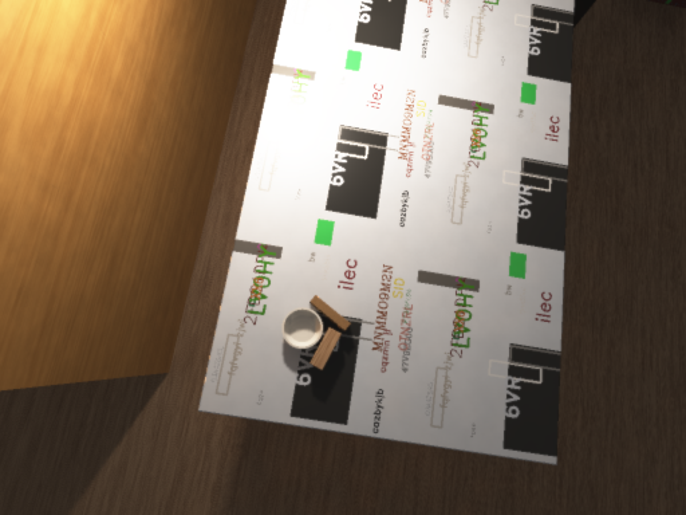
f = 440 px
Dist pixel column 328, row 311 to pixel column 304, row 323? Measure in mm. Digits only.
51
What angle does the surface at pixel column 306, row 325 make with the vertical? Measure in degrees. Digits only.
89
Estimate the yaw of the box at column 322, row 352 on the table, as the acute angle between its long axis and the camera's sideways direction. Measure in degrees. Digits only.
62
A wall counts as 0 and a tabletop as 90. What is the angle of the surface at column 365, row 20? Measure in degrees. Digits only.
90
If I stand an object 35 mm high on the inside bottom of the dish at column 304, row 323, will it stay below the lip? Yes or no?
no
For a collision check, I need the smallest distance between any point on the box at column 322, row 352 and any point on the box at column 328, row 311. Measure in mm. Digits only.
9
